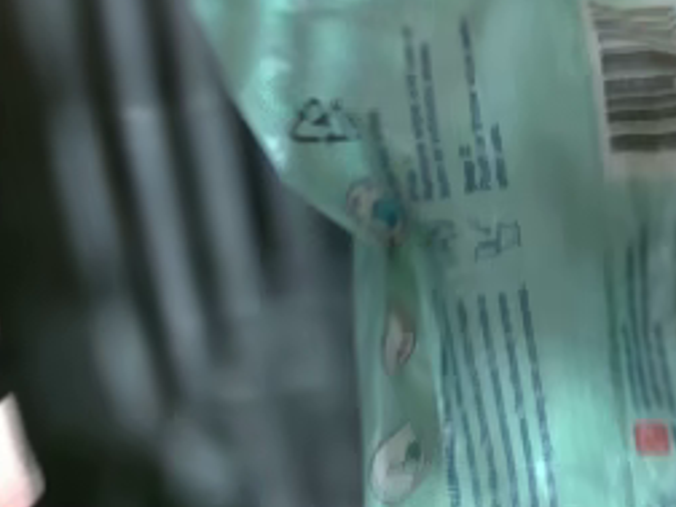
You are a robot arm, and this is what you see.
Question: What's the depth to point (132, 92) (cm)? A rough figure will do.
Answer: 15

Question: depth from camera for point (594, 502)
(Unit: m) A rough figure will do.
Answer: 0.13

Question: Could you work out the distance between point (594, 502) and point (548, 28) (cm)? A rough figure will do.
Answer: 7

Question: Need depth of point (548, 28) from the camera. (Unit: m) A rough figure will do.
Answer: 0.12

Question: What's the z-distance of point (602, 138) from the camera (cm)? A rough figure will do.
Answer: 12

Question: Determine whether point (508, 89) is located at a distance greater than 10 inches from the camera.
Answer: nope

